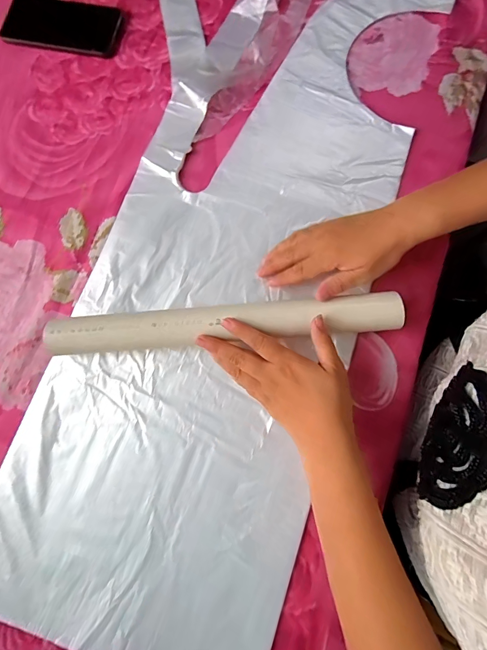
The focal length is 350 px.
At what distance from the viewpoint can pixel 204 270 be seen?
39.6 cm

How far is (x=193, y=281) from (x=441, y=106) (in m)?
0.37

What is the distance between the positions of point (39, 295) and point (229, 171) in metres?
0.26

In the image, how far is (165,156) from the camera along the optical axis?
400 millimetres

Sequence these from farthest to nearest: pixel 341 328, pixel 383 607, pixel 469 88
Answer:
pixel 469 88 > pixel 341 328 > pixel 383 607

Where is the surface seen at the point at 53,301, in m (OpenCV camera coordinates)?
(-0.216, -0.032, 0.400)

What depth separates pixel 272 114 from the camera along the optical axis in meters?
0.40

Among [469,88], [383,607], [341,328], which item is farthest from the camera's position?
[469,88]

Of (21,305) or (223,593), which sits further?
(21,305)

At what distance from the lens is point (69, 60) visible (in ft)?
1.40

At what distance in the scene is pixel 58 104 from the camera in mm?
422

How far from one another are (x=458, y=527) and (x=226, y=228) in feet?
1.07

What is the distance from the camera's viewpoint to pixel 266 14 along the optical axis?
40.7 cm

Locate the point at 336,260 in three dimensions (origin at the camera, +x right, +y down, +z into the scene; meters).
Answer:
(0.092, -0.068, 0.336)

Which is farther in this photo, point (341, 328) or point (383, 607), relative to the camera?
point (341, 328)

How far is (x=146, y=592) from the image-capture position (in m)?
0.37

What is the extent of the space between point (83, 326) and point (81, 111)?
289mm

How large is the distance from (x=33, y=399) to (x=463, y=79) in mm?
633

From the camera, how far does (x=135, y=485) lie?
0.38m

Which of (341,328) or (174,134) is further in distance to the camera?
(174,134)

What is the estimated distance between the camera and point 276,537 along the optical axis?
36.6 cm

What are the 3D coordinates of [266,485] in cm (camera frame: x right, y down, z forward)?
(2.4, 15.2, 37.3)

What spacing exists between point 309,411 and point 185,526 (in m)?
0.17
